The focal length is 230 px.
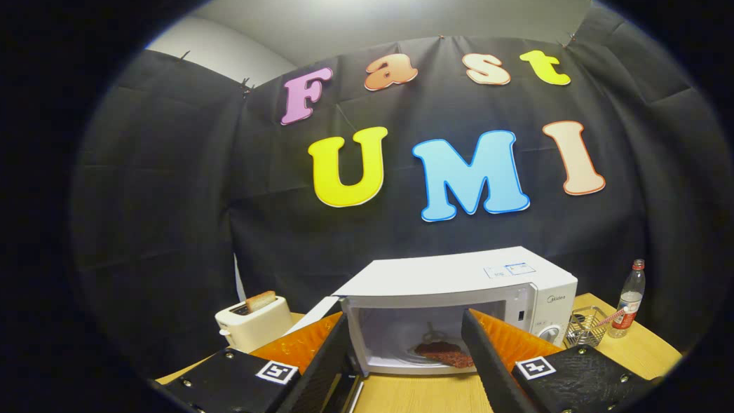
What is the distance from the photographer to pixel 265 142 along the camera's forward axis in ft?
2.98

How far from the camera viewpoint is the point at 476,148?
64.4cm

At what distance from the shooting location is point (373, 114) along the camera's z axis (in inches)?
31.10

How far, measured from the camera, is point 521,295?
238 mm

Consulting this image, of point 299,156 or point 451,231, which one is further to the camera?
point 299,156

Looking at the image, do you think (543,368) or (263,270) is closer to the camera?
(543,368)

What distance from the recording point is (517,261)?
34.6cm

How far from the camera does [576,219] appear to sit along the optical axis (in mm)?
475

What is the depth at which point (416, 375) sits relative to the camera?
317 mm

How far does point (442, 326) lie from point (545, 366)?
1.541 feet

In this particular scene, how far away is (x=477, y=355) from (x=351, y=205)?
0.70 metres

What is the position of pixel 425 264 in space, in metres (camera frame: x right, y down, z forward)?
(0.121, 0.139, 0.453)

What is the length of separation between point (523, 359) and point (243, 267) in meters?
1.04

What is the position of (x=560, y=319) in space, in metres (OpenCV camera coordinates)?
(0.272, 0.185, 0.201)

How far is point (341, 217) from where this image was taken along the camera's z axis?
776 millimetres

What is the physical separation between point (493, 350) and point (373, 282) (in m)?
0.32
